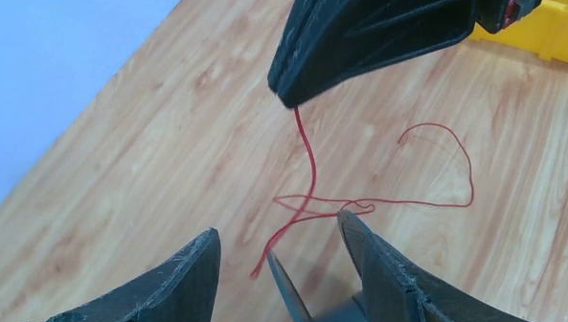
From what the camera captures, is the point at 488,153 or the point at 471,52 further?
the point at 471,52

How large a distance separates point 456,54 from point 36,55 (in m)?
0.550

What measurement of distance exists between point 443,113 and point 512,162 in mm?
99

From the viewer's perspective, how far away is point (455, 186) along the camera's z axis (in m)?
0.450

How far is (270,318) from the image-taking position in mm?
413

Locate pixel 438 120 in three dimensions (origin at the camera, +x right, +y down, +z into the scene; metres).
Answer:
(0.186, -0.049, 0.500)

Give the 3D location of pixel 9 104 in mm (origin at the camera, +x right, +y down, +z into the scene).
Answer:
(-354, -72, 544)

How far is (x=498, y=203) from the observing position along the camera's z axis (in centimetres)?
43.0

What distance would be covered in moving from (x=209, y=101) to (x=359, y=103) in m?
0.209

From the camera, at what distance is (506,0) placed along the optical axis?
0.142 meters

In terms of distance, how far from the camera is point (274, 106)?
1.844ft

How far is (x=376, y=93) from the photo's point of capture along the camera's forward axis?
0.540 meters

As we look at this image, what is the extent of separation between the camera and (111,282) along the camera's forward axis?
471mm

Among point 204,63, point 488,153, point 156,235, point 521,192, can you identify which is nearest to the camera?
point 521,192

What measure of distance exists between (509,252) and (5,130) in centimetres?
62.1

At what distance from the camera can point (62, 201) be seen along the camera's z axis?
54.8cm

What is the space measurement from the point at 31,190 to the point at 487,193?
581 mm

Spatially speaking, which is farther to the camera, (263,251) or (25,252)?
(25,252)

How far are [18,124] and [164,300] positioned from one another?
23.06 inches

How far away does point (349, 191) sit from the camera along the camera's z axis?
47.3 centimetres

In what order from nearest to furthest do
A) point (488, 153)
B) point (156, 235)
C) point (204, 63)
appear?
point (488, 153) → point (156, 235) → point (204, 63)

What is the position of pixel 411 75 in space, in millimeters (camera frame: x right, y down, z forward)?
(167, -111, 545)

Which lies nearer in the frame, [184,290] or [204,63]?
[184,290]
